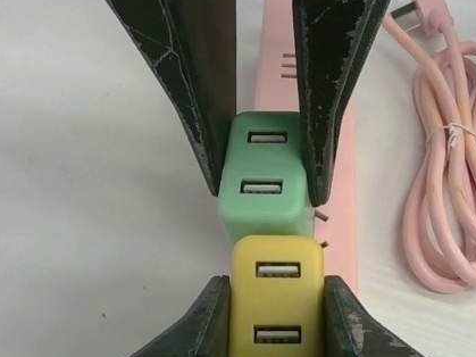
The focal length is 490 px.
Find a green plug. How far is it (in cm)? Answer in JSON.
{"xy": [261, 173], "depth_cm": 14.4}
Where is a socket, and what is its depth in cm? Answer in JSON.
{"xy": [343, 212], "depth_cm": 20.2}
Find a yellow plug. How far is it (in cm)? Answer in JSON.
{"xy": [275, 313], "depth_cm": 12.9}
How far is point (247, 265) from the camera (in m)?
0.135
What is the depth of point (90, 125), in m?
0.268
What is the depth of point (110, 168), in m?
0.252
